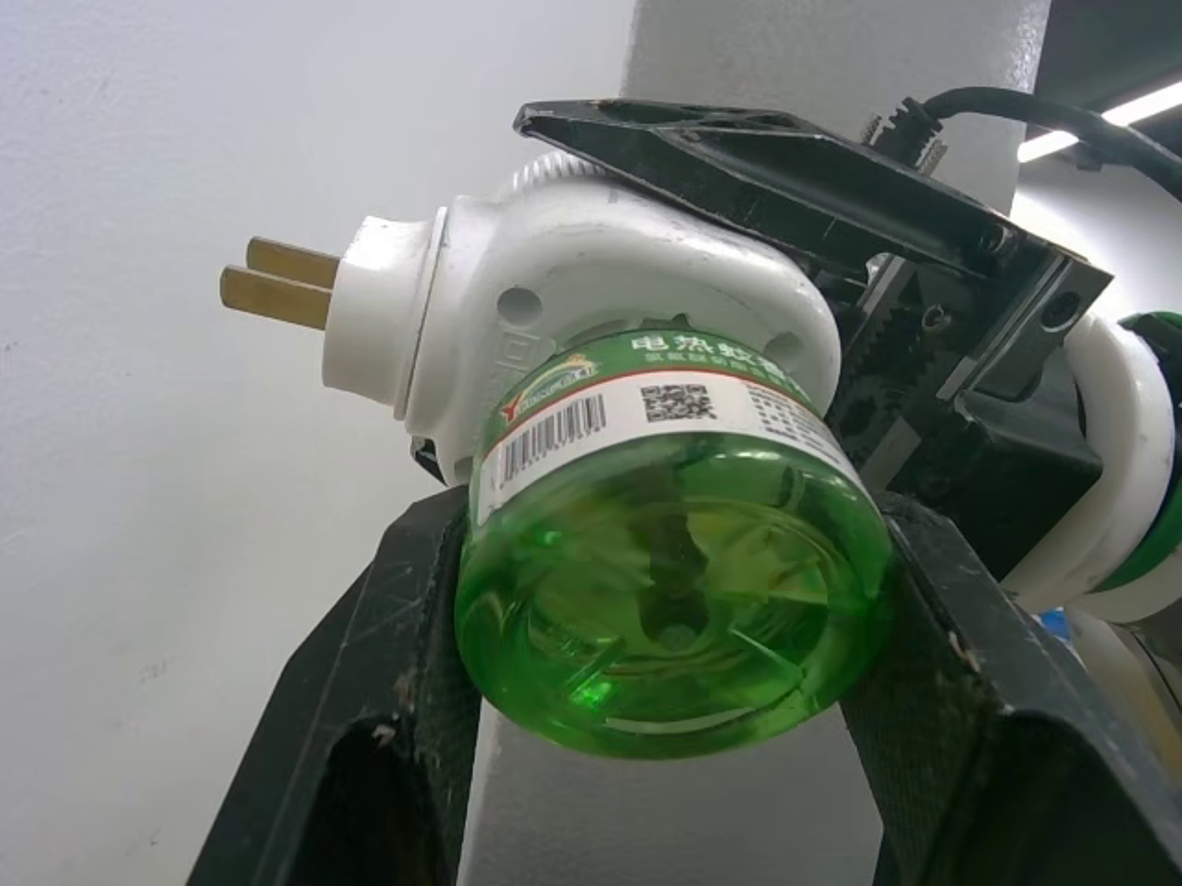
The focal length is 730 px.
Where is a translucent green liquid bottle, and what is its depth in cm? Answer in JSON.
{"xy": [678, 549], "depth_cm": 6.7}
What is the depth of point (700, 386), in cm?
7.0
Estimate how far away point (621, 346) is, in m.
0.079
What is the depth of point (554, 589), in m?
0.069
